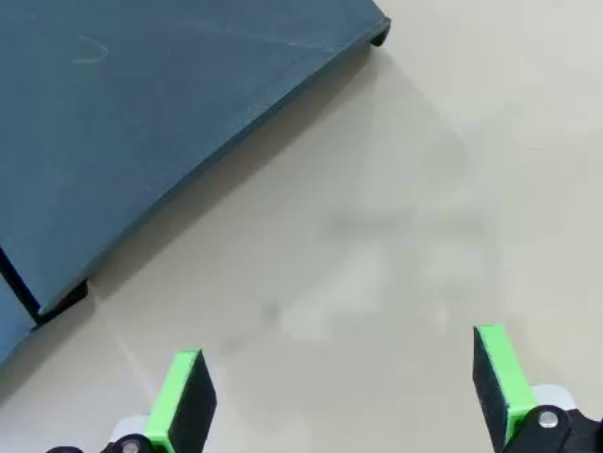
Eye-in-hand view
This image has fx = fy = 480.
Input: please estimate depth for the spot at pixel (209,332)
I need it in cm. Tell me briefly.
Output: Estimated at 26.4 centimetres.
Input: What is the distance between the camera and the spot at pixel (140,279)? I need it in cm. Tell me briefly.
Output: Its depth is about 27.6 centimetres.
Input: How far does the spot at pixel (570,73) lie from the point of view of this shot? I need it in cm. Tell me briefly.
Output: Maybe 22.9 centimetres.
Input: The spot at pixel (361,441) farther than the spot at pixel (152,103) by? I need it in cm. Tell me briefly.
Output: 3.6 centimetres behind.
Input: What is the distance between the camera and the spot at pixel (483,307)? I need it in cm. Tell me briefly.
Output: Roughly 23.2 centimetres.
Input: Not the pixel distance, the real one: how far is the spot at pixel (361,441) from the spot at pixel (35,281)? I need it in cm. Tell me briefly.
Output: 18.9 centimetres
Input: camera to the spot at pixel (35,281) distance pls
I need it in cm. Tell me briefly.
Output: It's about 21.9 centimetres away.
